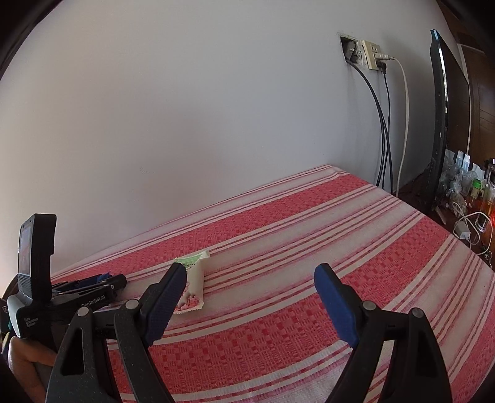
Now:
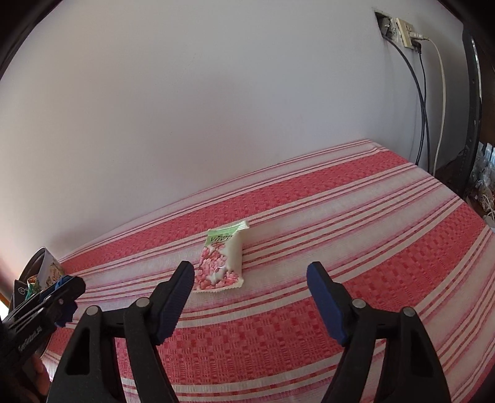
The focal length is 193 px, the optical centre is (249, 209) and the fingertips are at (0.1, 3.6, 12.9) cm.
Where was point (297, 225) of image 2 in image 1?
[254, 253]
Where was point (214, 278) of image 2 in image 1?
[180, 301]
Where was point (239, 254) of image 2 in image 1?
[200, 280]
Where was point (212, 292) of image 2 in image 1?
[178, 314]
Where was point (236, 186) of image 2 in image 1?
[200, 217]
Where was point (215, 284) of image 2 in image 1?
[180, 307]
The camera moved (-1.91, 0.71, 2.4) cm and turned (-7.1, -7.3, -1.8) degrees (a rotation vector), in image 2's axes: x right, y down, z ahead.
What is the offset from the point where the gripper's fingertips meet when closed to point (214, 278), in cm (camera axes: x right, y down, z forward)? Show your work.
In image 1: (180, 301)
Lens distortion: too large to triangulate
Depth by eye ≈ 16.6 cm
Right of the camera ≈ -3.2 cm
Down from the camera ≈ 6.3 cm
From the fingertips = (right, down, depth) − fingertips = (-3.2, 6.3, 16.6) − (0.1, 3.6, 12.9) = (-3.3, 2.7, 3.7) cm
Between the fingers? no
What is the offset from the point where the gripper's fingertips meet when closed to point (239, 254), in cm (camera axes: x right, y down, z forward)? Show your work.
In image 1: (200, 280)
Lens distortion: too large to triangulate
Depth by eye ≈ 17.9 cm
Right of the camera = (x − centre x) × depth ÷ focal length = (239 − 249) × 17.9 ÷ 193 = -0.9 cm
Down from the camera = (y − centre y) × depth ÷ focal length = (254 − 209) × 17.9 ÷ 193 = 4.2 cm
From the fingertips = (right, down, depth) − fingertips = (-0.9, 4.2, 17.9) − (0.1, 3.6, 12.9) = (-1.0, 0.6, 5.0) cm
Between the fingers? no
